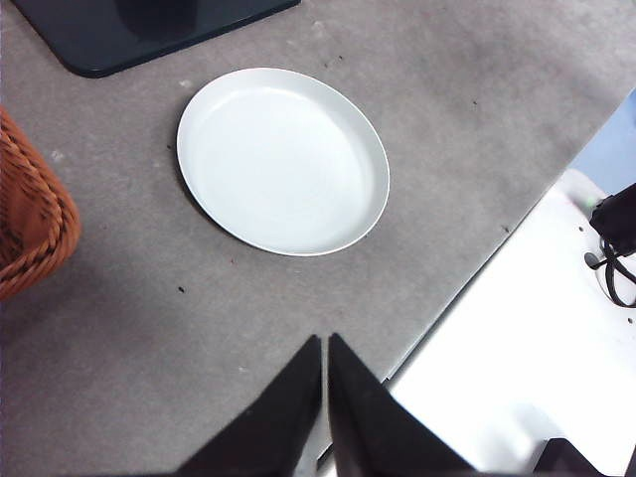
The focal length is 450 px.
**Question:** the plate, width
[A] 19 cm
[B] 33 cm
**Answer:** A

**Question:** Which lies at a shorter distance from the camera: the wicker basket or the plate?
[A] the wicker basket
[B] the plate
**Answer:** A

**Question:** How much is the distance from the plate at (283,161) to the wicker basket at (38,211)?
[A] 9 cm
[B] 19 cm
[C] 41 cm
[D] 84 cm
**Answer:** B

